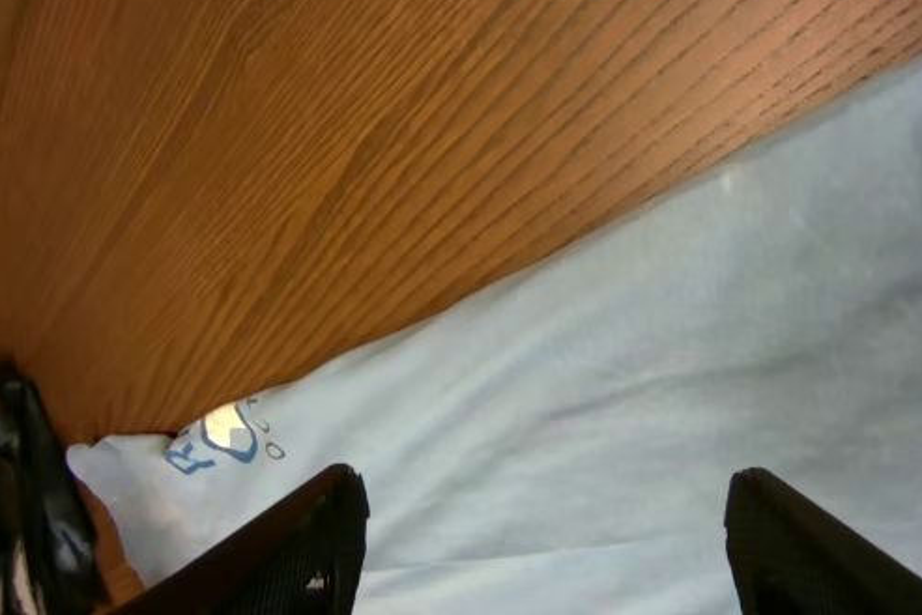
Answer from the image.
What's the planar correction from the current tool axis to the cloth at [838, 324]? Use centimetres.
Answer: 10.7 to the right; 3.7 down
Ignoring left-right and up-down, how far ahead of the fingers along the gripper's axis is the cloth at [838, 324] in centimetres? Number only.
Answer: 12.2
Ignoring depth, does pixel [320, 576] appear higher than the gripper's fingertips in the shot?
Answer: no
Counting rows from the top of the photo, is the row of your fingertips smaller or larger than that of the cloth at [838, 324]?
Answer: larger
